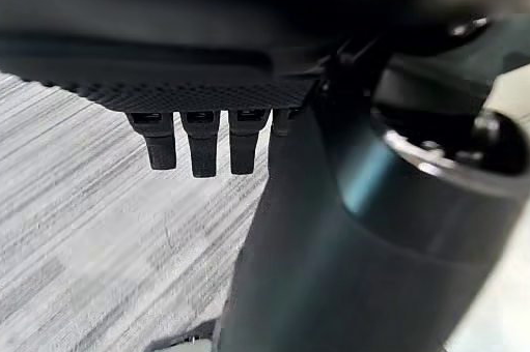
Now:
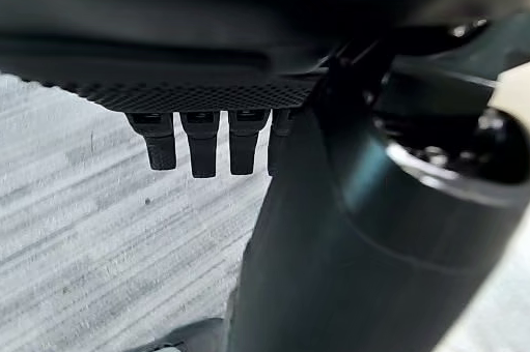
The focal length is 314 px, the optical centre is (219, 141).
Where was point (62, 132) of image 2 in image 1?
[167, 229]
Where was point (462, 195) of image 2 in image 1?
moved
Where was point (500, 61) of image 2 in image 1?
on the gripper
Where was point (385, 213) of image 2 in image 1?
on the gripper
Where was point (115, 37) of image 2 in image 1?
on the gripper
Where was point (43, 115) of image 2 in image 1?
[145, 217]
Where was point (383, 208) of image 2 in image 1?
on the gripper
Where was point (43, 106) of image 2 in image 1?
[142, 207]
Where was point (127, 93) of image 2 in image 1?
on the gripper
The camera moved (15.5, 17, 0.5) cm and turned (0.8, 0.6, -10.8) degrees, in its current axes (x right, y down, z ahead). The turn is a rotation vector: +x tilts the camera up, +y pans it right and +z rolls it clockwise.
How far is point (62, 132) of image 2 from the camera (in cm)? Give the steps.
Same point in image 1: (167, 229)
Lens distortion: small
With the camera's turn undone = (167, 229) rotated by (-0.8, -0.6, 10.8) degrees = (147, 222)
Disparity in y = 222 − 132 = 90 px
Pixels from centre = 222 − 141 = 81 px
Depth = (focal length × move down − pixels from centre × move ahead) / disparity = (314 × 17 − 81 × 0.5) / 90 = (5338 − 40.5) / 90 = 5297.5 / 90 = 58.9 cm
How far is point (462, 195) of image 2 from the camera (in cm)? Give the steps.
Same point in image 1: it moved, so can't triangulate
Depth ≈ 5.0 cm
